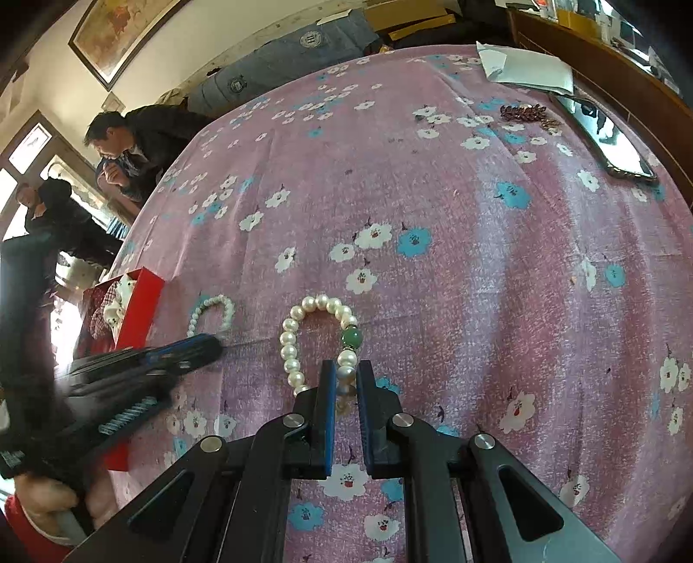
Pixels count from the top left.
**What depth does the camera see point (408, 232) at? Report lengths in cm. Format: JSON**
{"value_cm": 17.1}

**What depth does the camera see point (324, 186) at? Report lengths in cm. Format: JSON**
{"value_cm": 22.5}

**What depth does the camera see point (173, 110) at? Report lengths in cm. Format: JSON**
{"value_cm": 83.9}

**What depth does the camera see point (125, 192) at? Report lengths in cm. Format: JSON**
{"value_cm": 99.2}

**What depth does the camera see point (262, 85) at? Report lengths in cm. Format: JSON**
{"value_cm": 117.3}

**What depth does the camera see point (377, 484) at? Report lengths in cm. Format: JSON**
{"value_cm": 11.1}

